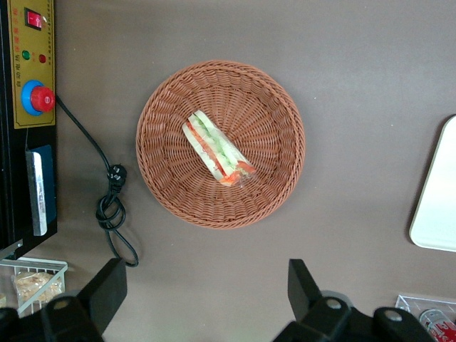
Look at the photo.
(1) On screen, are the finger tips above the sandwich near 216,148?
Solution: No.
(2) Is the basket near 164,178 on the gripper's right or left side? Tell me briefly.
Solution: left
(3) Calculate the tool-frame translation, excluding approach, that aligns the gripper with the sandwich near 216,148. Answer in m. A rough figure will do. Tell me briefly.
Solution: Go 0.01m to the left and 0.05m up.
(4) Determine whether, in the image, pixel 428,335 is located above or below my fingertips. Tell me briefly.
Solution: Pixel 428,335 appears below the fingertips in the image.
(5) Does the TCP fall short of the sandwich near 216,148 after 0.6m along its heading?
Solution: no
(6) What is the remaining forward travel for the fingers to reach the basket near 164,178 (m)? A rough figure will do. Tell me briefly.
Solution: 0.37m more.
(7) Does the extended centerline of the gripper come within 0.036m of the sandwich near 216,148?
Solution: no
